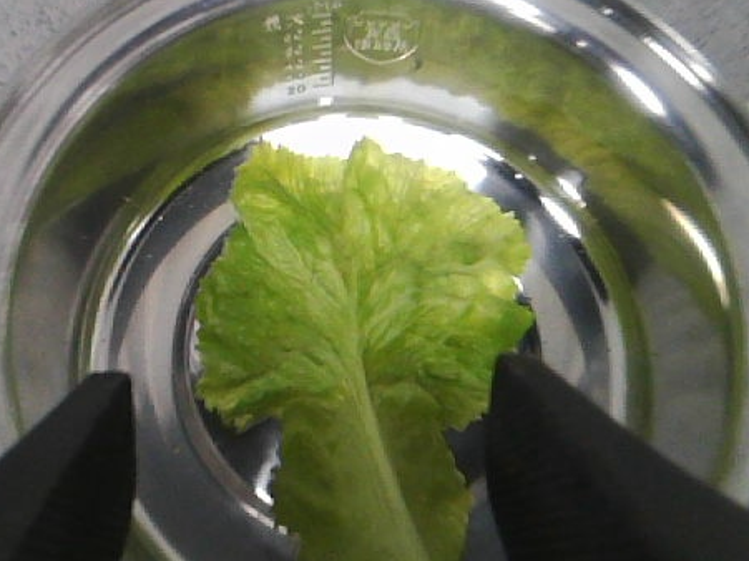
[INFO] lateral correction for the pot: Right
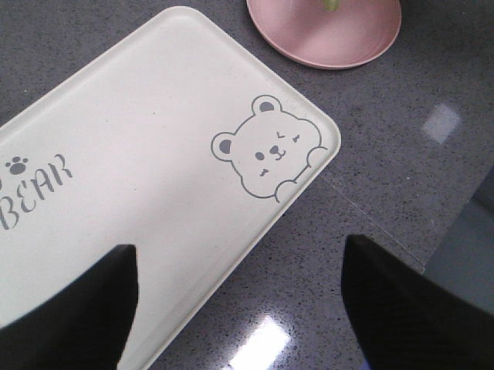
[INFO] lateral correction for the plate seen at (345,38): Right
